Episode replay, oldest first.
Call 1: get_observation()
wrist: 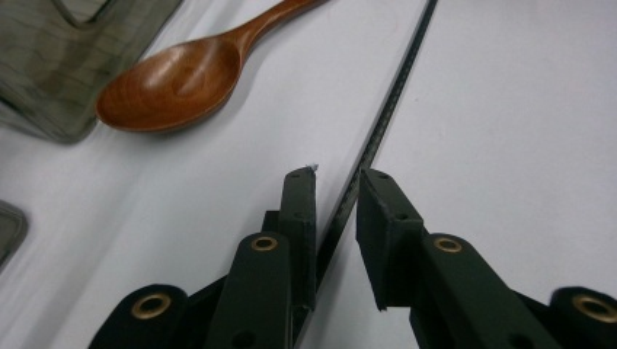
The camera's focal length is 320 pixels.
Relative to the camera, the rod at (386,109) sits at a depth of 0.15 metres.
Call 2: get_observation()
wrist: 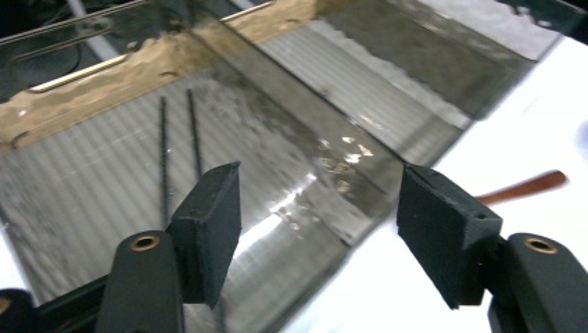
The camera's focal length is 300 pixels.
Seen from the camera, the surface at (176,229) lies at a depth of 0.07 metres.
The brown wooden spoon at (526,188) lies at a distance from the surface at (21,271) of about 0.35 metres.
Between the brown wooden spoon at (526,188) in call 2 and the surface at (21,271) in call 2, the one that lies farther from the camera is the brown wooden spoon at (526,188) in call 2.
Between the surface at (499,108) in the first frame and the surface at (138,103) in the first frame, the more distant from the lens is the surface at (499,108) in the first frame.
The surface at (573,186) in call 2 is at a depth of 0.28 metres.
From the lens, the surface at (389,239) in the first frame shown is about 0.07 metres away.
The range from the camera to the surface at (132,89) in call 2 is 0.29 metres.
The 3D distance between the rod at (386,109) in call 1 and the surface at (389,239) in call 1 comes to 0.09 metres.
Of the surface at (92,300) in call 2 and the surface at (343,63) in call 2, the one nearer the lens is the surface at (92,300) in call 2.
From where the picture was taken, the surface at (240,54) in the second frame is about 0.25 metres away.
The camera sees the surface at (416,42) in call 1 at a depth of 0.17 metres.
